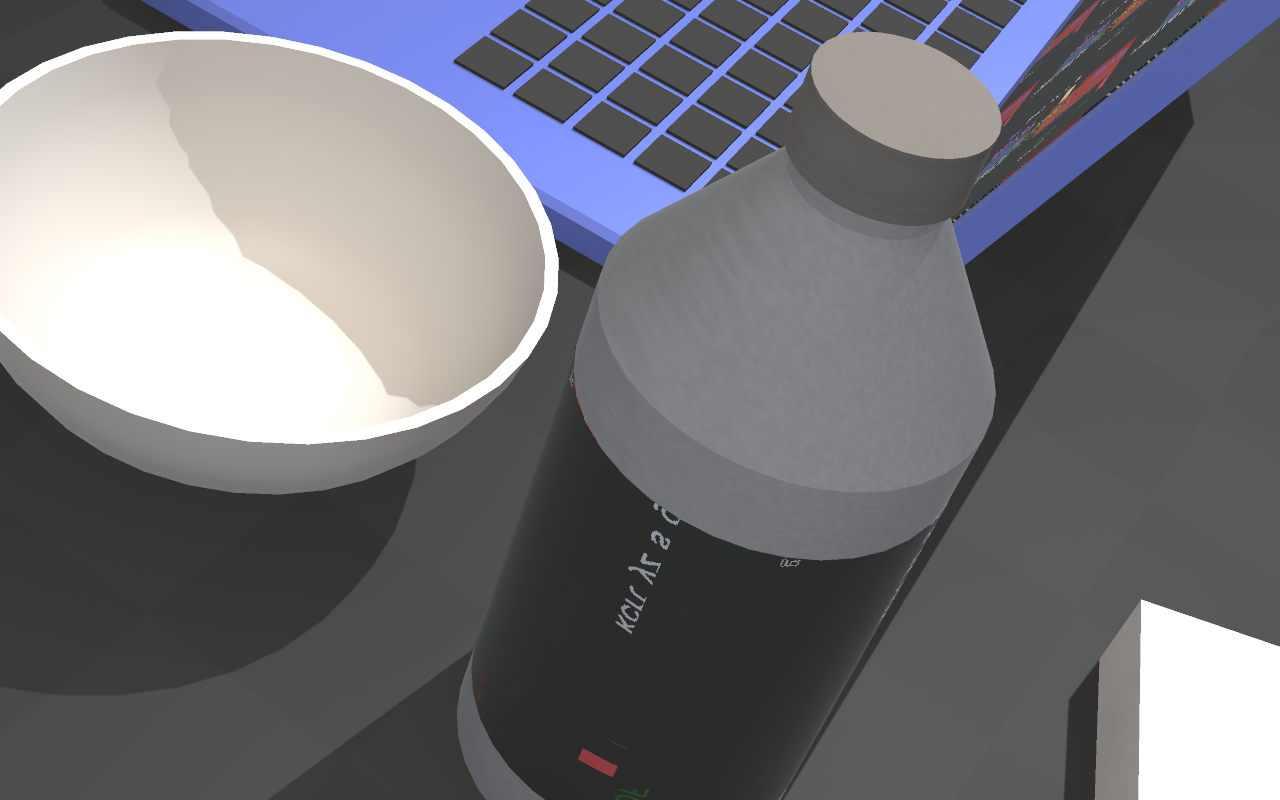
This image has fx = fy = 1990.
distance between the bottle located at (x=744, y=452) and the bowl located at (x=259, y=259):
8.0 inches.
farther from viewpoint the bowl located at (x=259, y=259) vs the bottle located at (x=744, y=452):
The bowl.
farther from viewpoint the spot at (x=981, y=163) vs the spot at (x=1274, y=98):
The spot at (x=1274, y=98).
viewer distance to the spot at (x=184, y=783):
14.8 inches.
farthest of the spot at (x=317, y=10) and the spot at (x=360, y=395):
The spot at (x=317, y=10).
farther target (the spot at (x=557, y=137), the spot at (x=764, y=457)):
The spot at (x=557, y=137).
